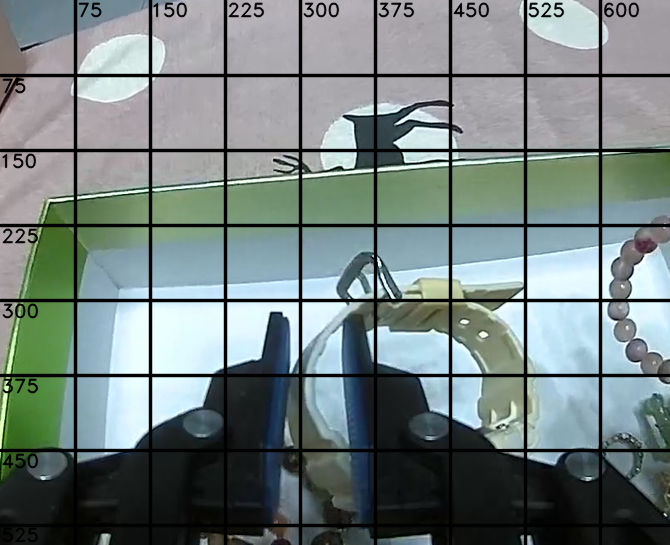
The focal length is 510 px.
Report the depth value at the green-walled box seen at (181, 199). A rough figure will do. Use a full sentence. Judging by eye, the green-walled box seen at (181, 199) is 16 cm from the camera.
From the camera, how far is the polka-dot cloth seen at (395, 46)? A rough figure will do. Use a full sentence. The polka-dot cloth seen at (395, 46) is at a depth of 30 cm.
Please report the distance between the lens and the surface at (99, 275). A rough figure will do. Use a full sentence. Looking through the camera, the surface at (99, 275) is about 20 cm away.
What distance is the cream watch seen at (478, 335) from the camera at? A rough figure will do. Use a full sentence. The depth of the cream watch seen at (478, 335) is 14 cm.
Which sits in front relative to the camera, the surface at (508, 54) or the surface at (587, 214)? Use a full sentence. In the comparison between the surface at (508, 54) and the surface at (587, 214), the closer to the camera is the surface at (587, 214).
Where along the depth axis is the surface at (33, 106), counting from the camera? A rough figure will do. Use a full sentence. The distance from the camera to the surface at (33, 106) comes out to 28 cm.
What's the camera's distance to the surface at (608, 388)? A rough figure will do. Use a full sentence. Along the camera's viewing axis, the surface at (608, 388) is 19 cm out.
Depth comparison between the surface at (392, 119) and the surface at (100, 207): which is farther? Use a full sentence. Of the surface at (392, 119) and the surface at (100, 207), the one with the larger depth is the surface at (392, 119).
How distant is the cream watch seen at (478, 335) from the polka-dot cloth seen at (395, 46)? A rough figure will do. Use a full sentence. The distance separating the polka-dot cloth seen at (395, 46) and the cream watch seen at (478, 335) is roughly 22 cm.
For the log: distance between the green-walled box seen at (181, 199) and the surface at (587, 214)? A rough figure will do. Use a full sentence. The distance separating the green-walled box seen at (181, 199) and the surface at (587, 214) is roughly 16 cm.
